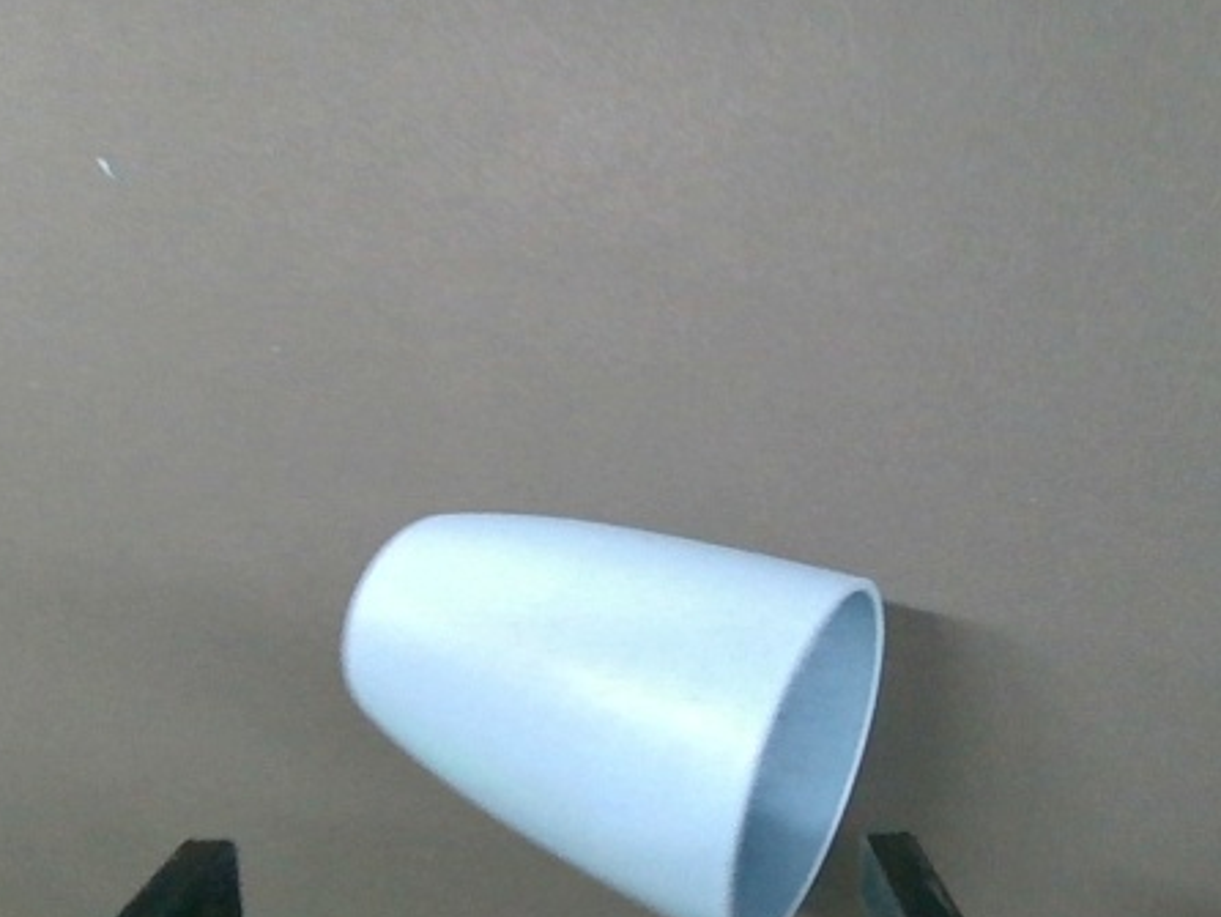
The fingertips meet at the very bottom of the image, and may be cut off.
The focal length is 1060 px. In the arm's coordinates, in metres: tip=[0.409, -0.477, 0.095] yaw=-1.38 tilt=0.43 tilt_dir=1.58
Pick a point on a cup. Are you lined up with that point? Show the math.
Cup: at (614, 724)
Where the gripper would land: (628, 849)
Offset right in the image ≈ -0.003 m
Offset up in the image ≈ 0.023 m
Image right, in the arm's axes = (cos(yaw), sin(yaw)) = (cos(-1.38), sin(-1.38)) = (0.190, -0.982)
Image up, in the arm's axes = (-sin(yaw), cos(yaw)) = (0.982, 0.190)
Move = offset right * image right + offset up * image up = -0.003 * (0.190, -0.982) + 0.023 * (0.982, 0.190) = (0.022, 0.007) m
Target = tip + move = (0.409, -0.477) + (0.022, 0.007) = (0.431, -0.470) m
Distance to move = sqrt(0.022^2 + 0.007^2) = 0.023 m
Lined up (within 0.02 m)? 0.023 >= 0.02, so no
